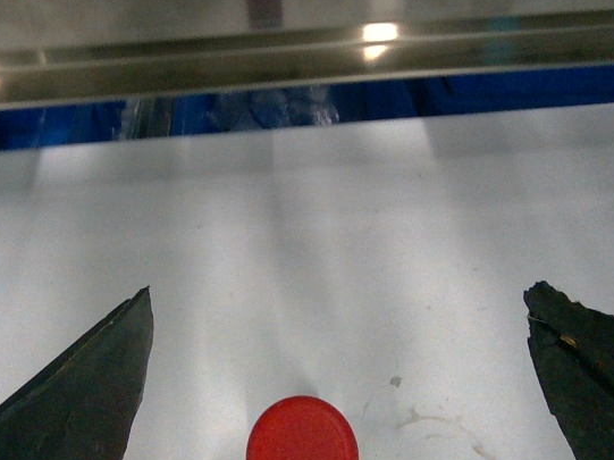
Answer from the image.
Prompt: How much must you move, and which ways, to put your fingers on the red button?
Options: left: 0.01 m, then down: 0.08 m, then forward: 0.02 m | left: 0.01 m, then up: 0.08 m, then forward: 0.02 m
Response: left: 0.01 m, then down: 0.08 m, then forward: 0.02 m

